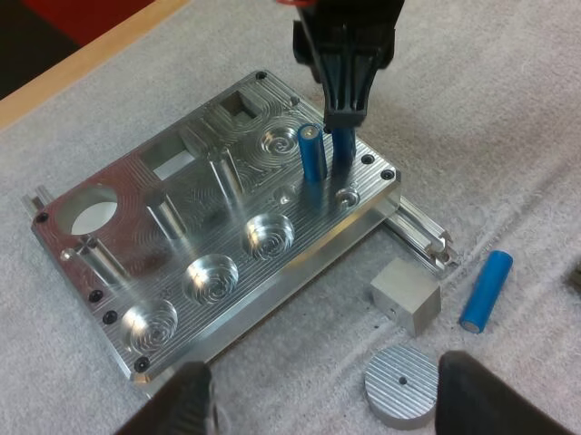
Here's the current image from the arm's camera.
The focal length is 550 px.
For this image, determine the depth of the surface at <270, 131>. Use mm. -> 464 mm
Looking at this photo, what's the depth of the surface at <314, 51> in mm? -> 291 mm
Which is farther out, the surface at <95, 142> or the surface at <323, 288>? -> The surface at <95, 142>
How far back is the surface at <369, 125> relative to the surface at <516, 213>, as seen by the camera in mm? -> 75 mm
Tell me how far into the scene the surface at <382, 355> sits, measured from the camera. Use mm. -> 378 mm
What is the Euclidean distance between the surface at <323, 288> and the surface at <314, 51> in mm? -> 207 mm
